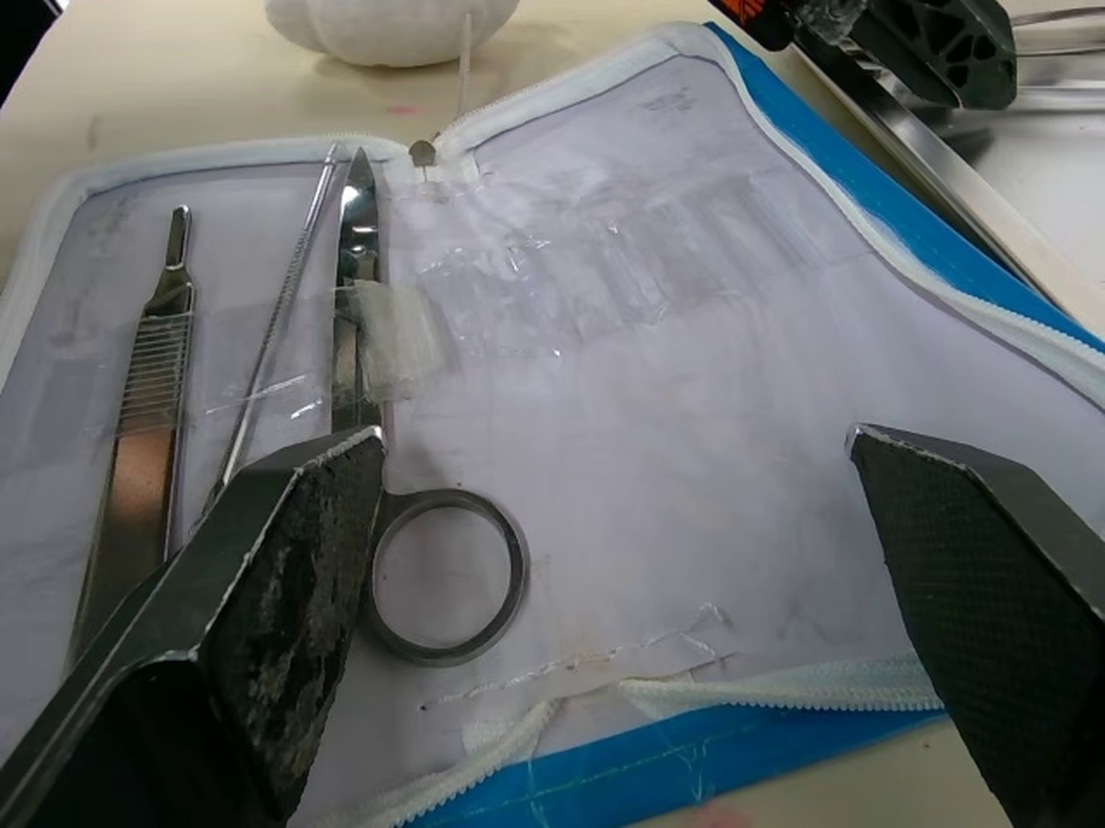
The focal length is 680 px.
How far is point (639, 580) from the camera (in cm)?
9.4
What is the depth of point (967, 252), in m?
0.119
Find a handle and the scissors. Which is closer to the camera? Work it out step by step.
Handle: pixel (401, 509), depth ≈ 10.1 cm
Scissors: pixel (358, 240), depth ≈ 13.9 cm
Depths: 10.1 < 13.9
Closer to the camera: handle
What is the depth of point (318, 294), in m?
0.131
